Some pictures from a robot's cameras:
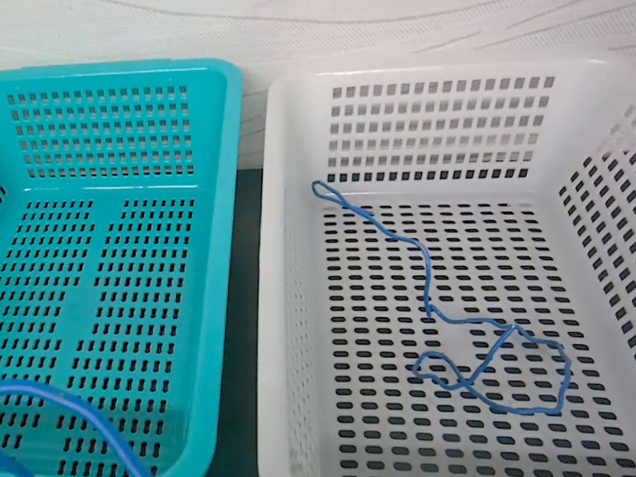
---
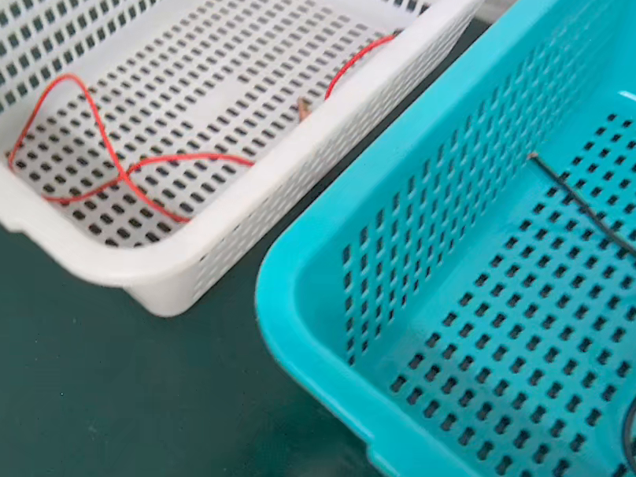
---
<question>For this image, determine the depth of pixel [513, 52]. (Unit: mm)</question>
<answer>About 260 mm.</answer>
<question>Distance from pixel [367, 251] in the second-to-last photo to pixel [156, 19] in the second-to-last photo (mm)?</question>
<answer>About 249 mm apart.</answer>
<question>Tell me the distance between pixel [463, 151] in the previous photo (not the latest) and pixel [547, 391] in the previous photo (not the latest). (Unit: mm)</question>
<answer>Best guess: 195 mm.</answer>
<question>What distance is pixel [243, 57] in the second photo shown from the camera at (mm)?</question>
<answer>I'd estimate 407 mm.</answer>
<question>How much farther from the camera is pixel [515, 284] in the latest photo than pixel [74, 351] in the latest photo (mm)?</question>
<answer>About 51 mm.</answer>
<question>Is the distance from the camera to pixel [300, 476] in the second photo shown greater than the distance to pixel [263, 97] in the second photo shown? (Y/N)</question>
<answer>N</answer>
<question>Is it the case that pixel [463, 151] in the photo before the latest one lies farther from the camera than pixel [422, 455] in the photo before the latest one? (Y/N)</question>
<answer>Y</answer>
